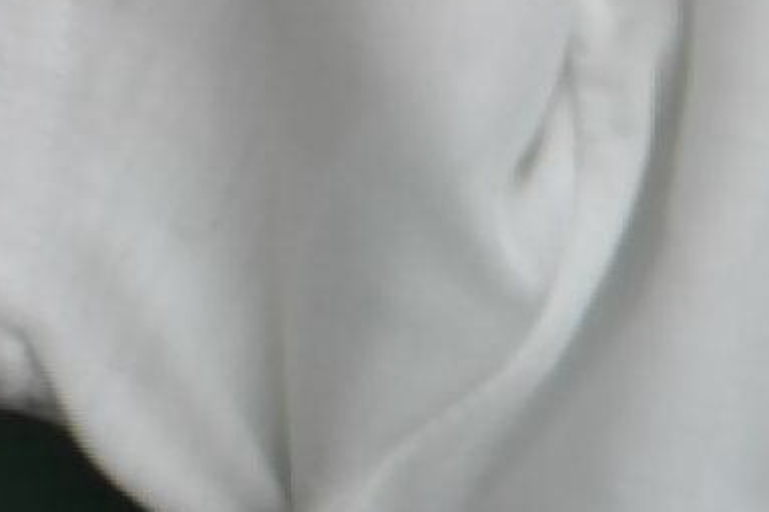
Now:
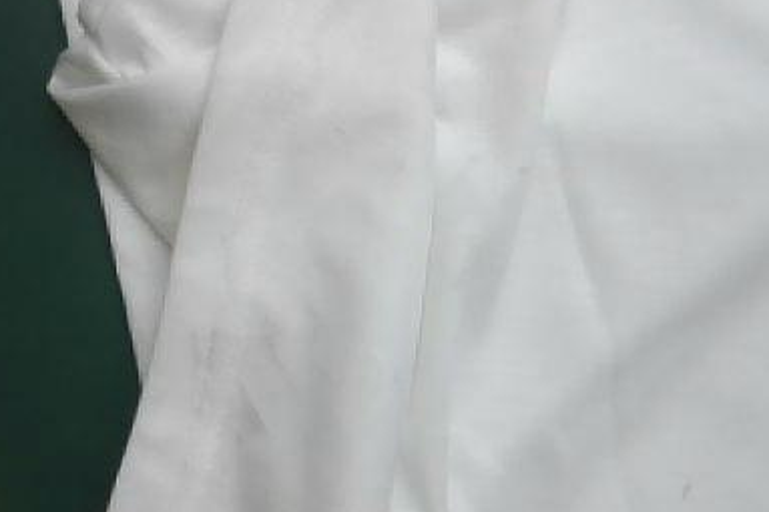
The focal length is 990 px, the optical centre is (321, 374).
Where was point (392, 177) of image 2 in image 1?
out of view
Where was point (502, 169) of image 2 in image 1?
out of view
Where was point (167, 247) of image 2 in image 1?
out of view
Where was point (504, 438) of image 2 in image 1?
out of view
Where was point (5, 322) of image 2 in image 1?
out of view
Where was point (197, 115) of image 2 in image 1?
out of view
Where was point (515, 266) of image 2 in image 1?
out of view
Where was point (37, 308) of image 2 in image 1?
out of view
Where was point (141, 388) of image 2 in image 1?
out of view
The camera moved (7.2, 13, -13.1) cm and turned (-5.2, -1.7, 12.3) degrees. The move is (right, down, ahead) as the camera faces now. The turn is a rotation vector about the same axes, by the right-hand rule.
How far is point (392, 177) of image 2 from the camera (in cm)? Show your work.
Same point in image 1: out of view, so can't triangulate
Depth ≈ 26.5 cm
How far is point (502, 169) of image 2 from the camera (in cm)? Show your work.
Same point in image 1: out of view, so can't triangulate
Depth ≈ 27.6 cm
